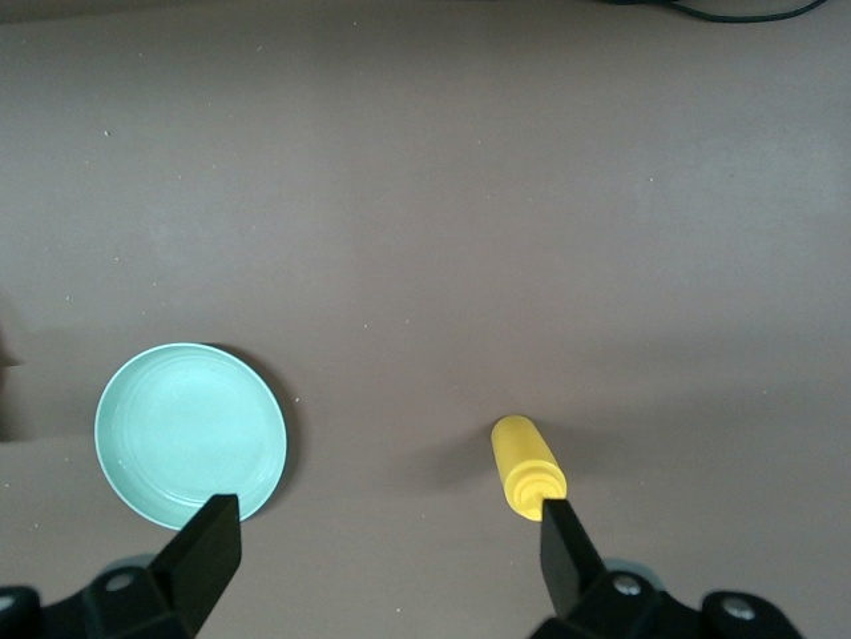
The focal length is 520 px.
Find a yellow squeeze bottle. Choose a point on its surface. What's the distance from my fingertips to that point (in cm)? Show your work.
Where the fingertips would meet: at (394, 509), depth ~ 16.4 cm
Yellow squeeze bottle: at (529, 473), depth ~ 39.4 cm
Forward = object depth - fingertip depth = 39.4 - 16.4 = 23.0 cm
Right of the fingertips ~ 8.8 cm
Down from the fingertips ~ 5.6 cm
Distance = sqrt(forward**2 + right**2 + down**2) = sqrt(23.0**2 + 8.8**2 + 5.6**2) = 25.3 cm
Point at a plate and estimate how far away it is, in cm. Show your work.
Pixel: (190, 429)
Opposite edges: (96, 448), (284, 419)
Size in pixels = sqrt((284 - 96)**2 + (448 - 419)**2) = 190 px
Actual size ~ 19.9 cm
Depth = focal length * actual size / size in pixels = 520 * 19.9 / 190 = 54.5 cm
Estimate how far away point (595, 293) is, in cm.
51.5
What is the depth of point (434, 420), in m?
0.53
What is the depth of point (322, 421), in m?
0.54
